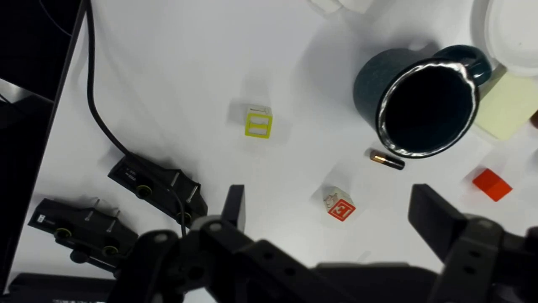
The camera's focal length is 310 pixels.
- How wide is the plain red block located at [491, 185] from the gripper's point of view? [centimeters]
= 3.0
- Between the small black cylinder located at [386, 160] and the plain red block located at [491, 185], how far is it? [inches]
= 6.6
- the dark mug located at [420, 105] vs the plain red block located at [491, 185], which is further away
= plain red block
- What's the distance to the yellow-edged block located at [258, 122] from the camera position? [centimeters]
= 37.4
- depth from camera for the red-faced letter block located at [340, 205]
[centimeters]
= 42.3
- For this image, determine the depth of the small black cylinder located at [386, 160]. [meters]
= 0.416
